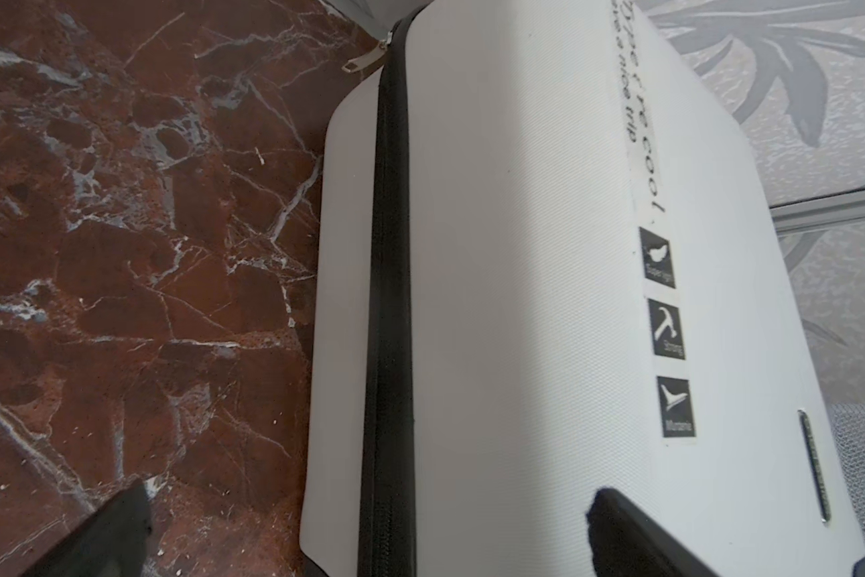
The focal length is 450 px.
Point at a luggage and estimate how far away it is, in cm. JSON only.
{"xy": [577, 489], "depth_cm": 15.6}
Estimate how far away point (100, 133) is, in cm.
25.8
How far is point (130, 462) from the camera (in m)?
0.242
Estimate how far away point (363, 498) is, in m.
0.223
